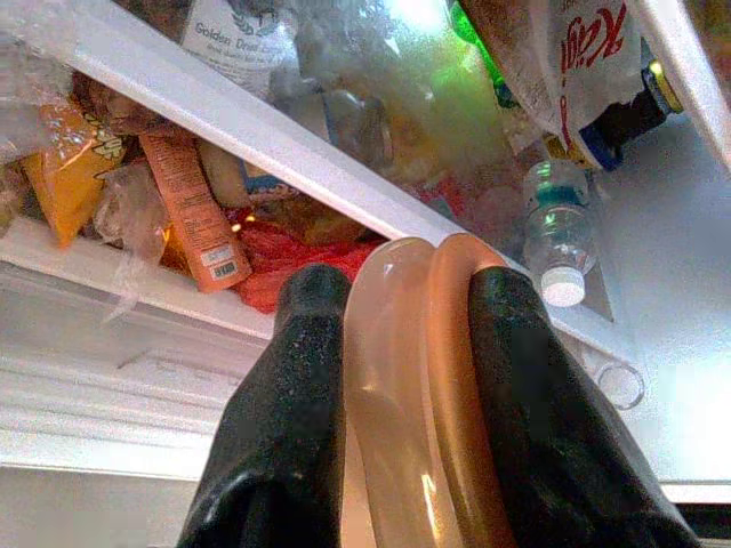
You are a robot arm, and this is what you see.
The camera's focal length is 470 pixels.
Measured from the camera, the orange packet located at column 193, row 212 is 36.6 centimeters away.
From the lens, point column 408, row 106 is about 41.5 centimeters away.
Between point column 412, row 57 and point column 300, row 303, the object deeper in the scene is point column 412, row 57.
As the crow flies, the orange packet located at column 193, row 212 to point column 300, row 303 is 31.5 centimeters.
The z-distance from the camera to point column 515, row 171 is 44.1 centimeters.
The range from the camera to point column 684, row 292 is 46.3 centimeters.
Along the camera's viewing axis, point column 498, row 198 is 42.2 centimeters out.
From the viewpoint of this photo, point column 657, row 83 is 44.6 centimeters away.
